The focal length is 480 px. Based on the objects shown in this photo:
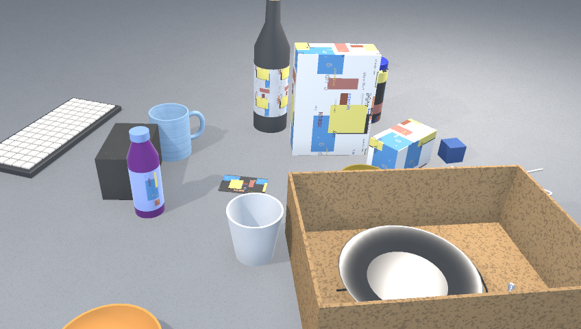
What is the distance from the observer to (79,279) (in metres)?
0.681

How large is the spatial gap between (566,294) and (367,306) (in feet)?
0.780

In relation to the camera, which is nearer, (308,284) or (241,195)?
(308,284)

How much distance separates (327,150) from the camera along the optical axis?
99.3cm

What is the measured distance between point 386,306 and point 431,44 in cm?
133.1

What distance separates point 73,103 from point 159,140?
0.334m

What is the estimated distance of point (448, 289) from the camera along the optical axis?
686mm

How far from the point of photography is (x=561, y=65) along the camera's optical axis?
1538 millimetres

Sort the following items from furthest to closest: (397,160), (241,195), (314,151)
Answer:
1. (314,151)
2. (397,160)
3. (241,195)

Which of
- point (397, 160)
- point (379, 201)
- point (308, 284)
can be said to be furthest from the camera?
point (397, 160)

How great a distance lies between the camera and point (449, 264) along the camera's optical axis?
720mm

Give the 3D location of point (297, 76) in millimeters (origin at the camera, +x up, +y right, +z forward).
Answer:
(166, 14, 897)

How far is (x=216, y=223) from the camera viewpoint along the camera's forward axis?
0.800 m

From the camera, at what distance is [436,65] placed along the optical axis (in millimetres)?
1483

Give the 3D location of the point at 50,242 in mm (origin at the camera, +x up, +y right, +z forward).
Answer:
(-122, -374, 741)

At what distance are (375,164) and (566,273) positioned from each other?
0.373 metres

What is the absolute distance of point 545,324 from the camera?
57.8 cm

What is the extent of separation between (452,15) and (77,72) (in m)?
1.482

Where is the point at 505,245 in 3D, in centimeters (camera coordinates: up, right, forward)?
(-13.3, 35.4, 78.4)

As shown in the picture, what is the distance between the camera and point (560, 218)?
0.678 metres

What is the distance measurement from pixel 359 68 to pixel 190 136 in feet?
1.212

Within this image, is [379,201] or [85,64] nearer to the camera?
[379,201]

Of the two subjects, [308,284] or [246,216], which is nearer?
[308,284]
